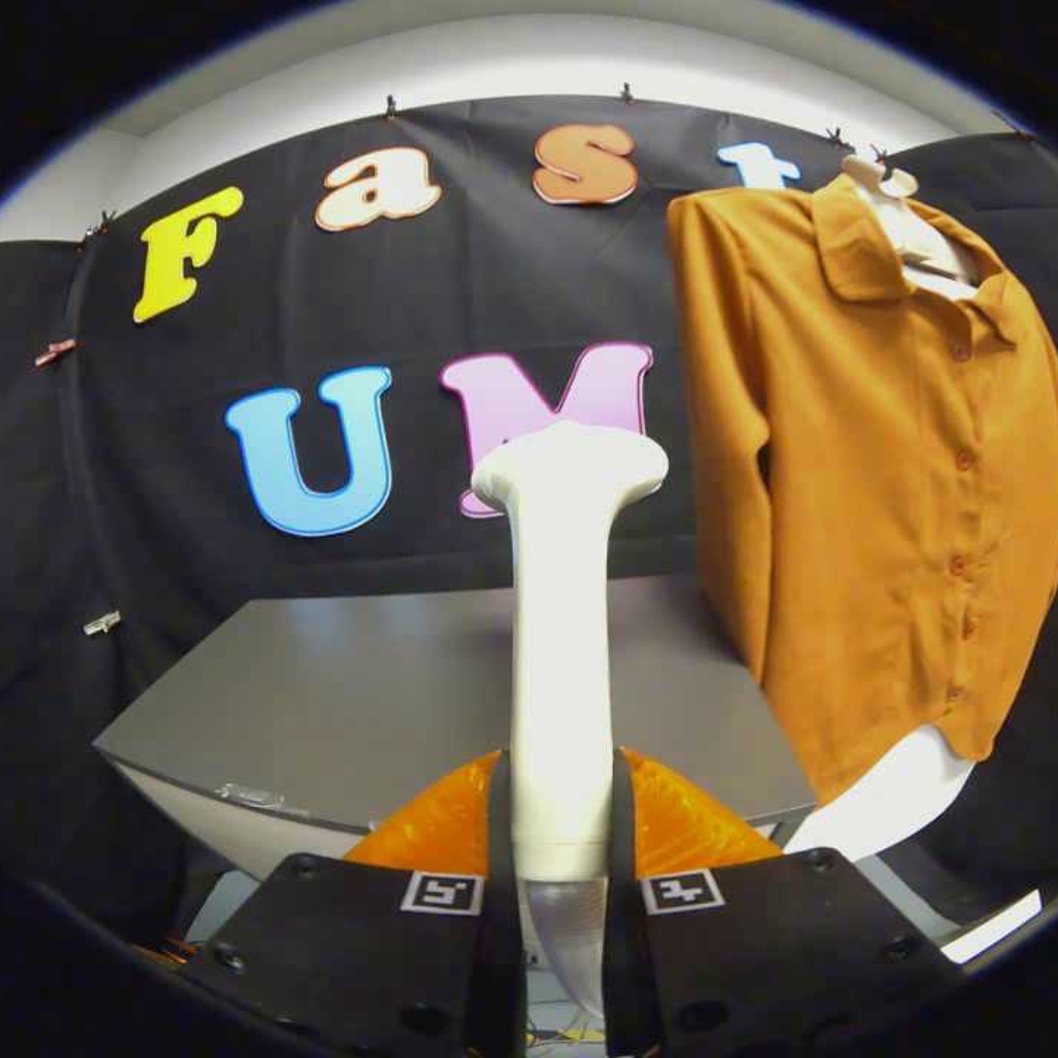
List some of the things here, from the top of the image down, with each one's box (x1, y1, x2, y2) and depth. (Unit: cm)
1. pink letter M: [441, 342, 652, 517]; 80.3 cm
2. blue letter U: [225, 366, 392, 536]; 73.1 cm

